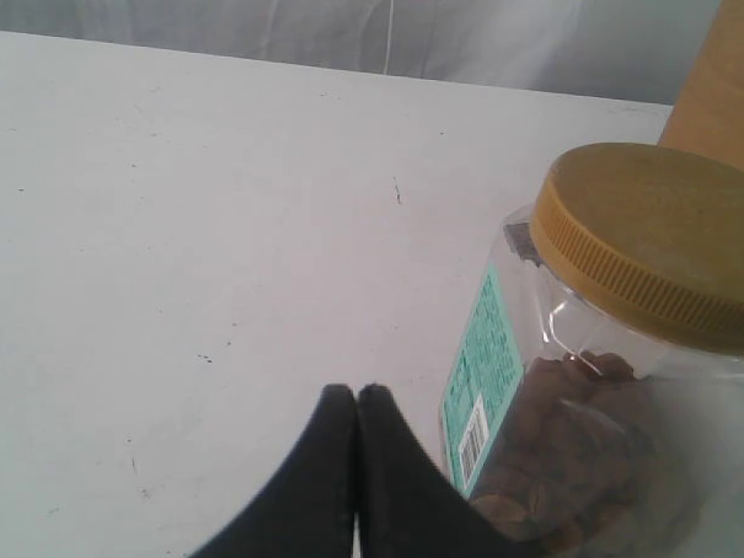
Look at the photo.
From the end effector's own viewpoint, up or down to point at the lid @ column 638, row 224?
=> Up.
aim check on the jar @ column 592, row 406, tolerance 4 centimetres
=> No.
Does the lid @ column 638, row 224 sit on the left-hand side of the gripper in this picture?
=> No.
10 centimetres forward along the gripper axis — would that still leave it short of the jar @ column 592, row 406?
=> No.
How far does the hand have to reach forward to get level with the lid @ column 638, row 224? Round it. Write numbers in words.
=> Seven centimetres.
